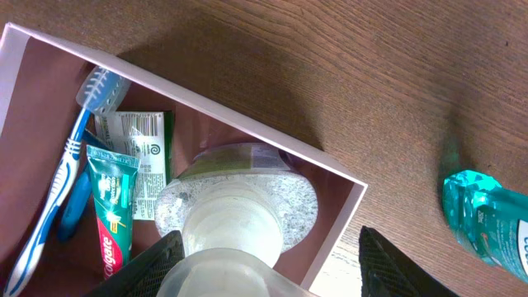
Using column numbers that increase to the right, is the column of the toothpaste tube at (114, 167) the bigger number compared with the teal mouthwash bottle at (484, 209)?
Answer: no
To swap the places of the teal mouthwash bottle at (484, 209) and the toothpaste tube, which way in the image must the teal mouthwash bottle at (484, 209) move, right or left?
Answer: left
